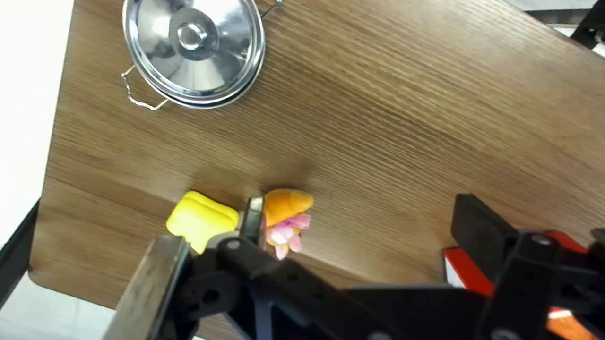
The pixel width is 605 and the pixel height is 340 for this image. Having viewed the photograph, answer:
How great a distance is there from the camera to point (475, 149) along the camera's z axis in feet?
1.049

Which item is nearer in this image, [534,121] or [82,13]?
[82,13]

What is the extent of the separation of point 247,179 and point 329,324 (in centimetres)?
27.0

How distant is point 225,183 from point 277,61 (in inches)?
5.03

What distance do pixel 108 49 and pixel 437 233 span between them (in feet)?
1.152

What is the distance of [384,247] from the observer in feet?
1.201

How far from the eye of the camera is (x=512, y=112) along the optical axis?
306mm

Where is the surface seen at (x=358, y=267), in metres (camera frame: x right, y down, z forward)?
(0.060, 0.105, 0.378)

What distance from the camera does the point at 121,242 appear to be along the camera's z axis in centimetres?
37.3

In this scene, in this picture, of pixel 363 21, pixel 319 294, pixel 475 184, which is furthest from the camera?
pixel 475 184

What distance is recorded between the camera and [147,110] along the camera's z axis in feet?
1.022

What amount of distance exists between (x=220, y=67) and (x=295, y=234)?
6.52 inches

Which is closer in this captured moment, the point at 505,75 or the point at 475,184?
the point at 505,75

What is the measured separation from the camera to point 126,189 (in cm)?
34.6

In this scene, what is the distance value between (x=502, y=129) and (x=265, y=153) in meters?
0.216

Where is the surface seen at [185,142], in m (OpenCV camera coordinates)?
(-0.109, -0.027, 0.324)

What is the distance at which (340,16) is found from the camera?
28.0 centimetres

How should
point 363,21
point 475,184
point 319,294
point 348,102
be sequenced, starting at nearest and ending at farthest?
point 319,294 → point 363,21 → point 348,102 → point 475,184

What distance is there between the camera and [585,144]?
0.315m

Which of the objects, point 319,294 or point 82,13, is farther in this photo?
point 82,13

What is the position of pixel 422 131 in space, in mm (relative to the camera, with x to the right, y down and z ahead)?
(109, -35, 314)

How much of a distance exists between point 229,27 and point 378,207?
0.701 feet

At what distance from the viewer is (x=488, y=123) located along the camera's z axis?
1.016 ft
